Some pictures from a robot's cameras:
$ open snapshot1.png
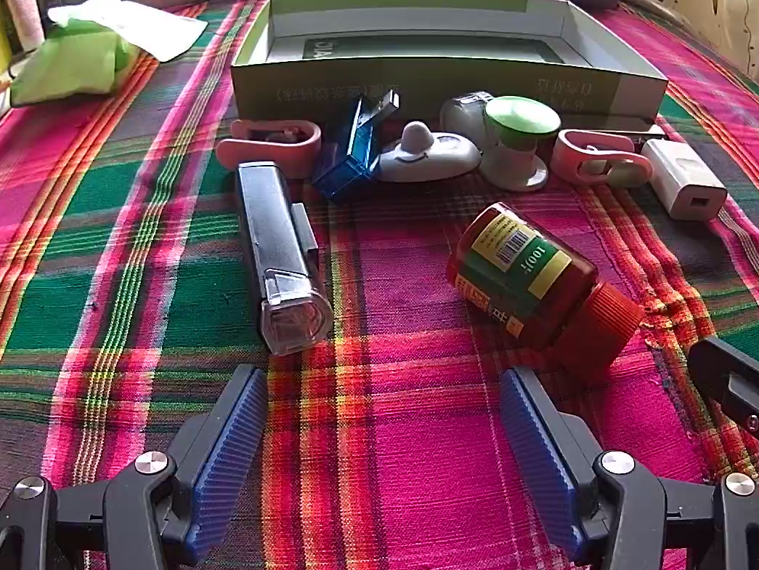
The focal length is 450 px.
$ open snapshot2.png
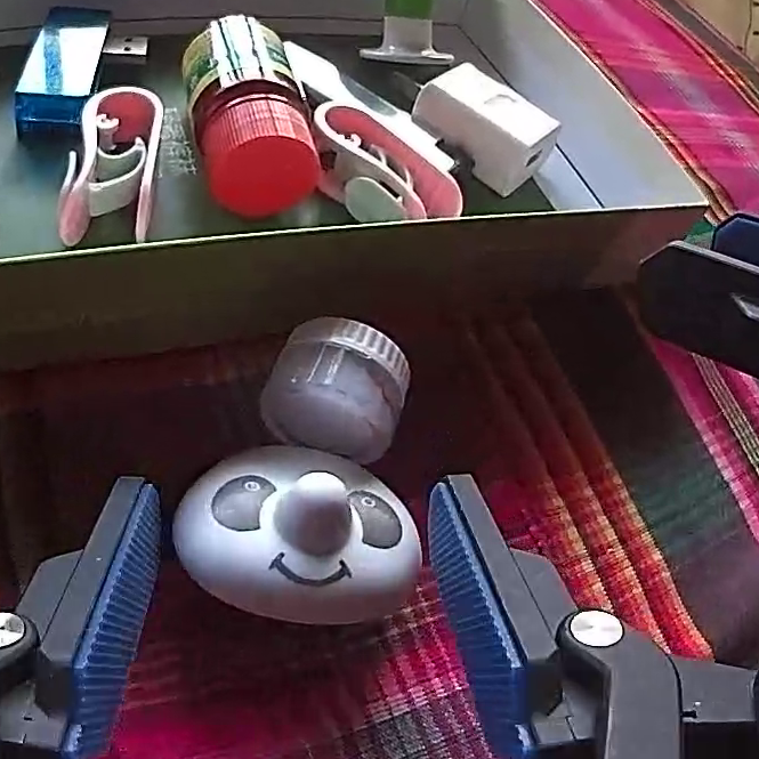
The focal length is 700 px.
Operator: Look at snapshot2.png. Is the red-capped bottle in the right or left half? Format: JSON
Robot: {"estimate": "left"}
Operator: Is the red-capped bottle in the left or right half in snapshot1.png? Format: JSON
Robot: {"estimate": "right"}
